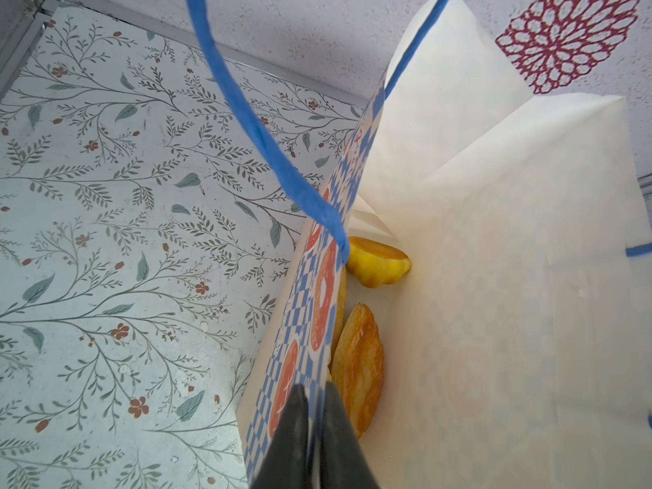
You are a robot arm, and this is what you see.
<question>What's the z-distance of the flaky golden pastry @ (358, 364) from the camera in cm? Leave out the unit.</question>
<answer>29.9</answer>
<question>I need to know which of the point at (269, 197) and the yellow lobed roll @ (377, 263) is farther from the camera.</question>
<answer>point at (269, 197)</answer>
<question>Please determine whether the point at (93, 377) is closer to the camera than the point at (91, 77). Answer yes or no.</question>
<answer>Yes</answer>
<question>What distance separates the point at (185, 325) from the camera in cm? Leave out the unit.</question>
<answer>31.0</answer>
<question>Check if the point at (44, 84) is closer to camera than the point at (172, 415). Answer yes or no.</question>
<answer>No</answer>
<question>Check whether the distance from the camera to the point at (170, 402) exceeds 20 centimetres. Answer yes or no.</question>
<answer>Yes</answer>
